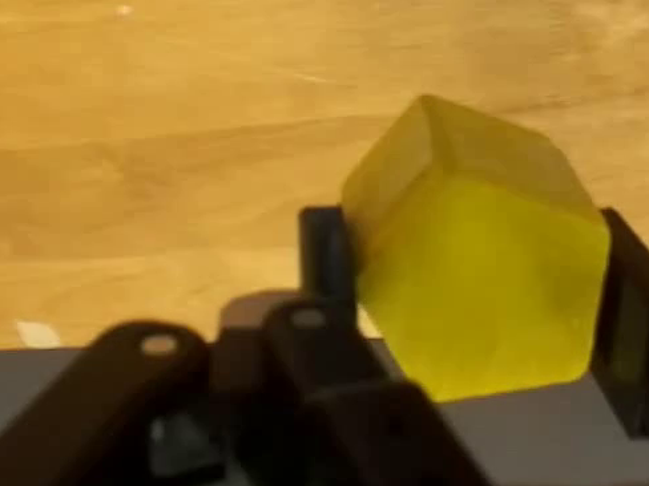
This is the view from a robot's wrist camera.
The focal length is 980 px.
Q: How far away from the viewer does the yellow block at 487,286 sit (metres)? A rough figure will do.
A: Roughly 0.15 m.
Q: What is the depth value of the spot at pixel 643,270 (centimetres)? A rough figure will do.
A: Roughly 14 cm.
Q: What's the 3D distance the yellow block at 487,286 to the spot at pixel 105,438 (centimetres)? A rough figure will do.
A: I get 7 cm.
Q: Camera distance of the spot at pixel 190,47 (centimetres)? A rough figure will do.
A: Roughly 44 cm from the viewpoint.
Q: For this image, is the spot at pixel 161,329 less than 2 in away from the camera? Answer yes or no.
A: No
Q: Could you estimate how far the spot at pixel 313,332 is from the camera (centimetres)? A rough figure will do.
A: Its depth is about 12 cm.
